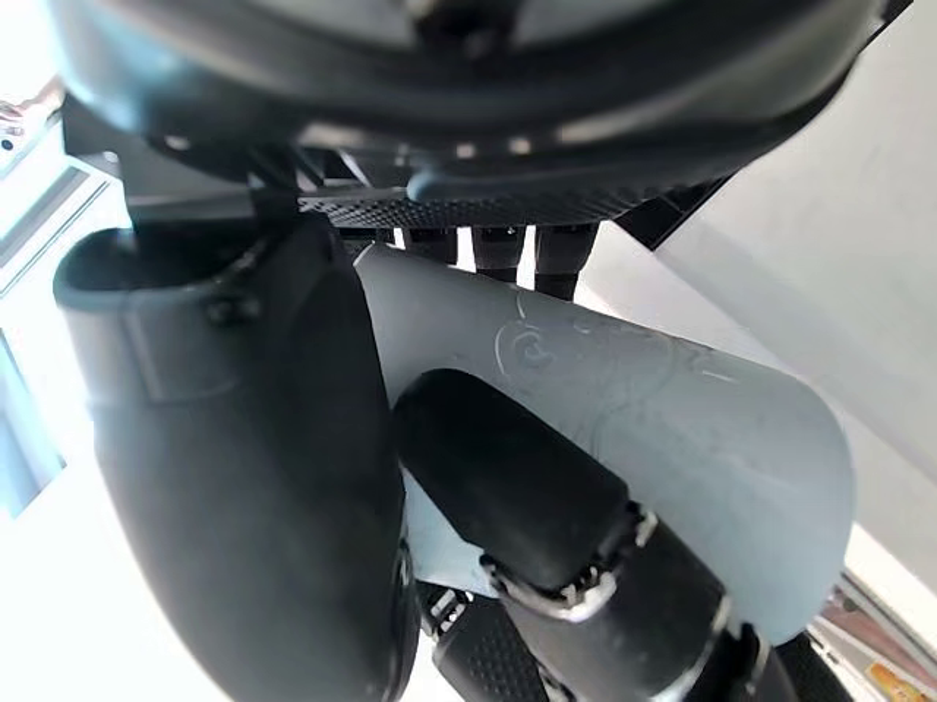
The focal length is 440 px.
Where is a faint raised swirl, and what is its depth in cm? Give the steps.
Location: (530, 347)
Edge pixels: (515, 321), (529, 370)
Span in the image = sqrt((529 - 515)^2 + (370 - 321)^2) = 51 px
Physical span: about 1.1 cm
Distance from the camera = focal length * physical span / span in the image = 440 * 1.1 / 51 = 9.5 cm
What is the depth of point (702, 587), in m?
0.07
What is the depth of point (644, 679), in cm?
6.6
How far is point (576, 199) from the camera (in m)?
0.07
